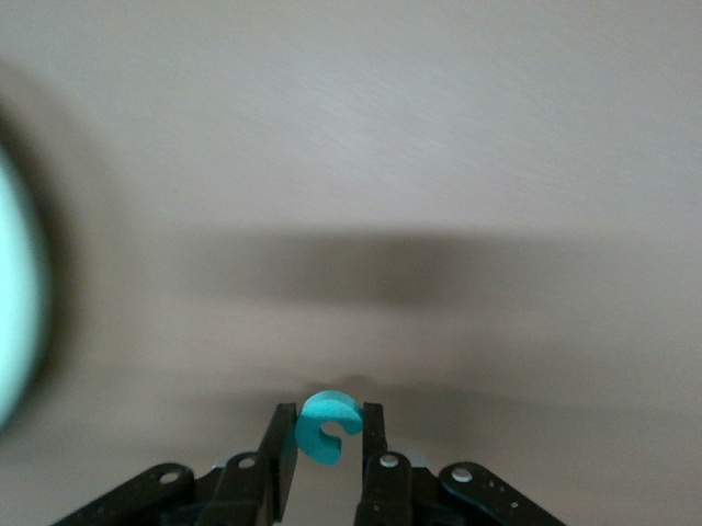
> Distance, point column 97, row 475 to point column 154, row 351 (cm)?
7.2cm
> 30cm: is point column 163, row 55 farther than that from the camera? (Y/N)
N
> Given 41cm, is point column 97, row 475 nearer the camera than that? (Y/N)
Y
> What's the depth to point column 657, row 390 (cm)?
17.4cm
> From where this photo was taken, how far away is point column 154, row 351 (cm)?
18.9cm
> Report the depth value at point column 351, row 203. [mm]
172mm
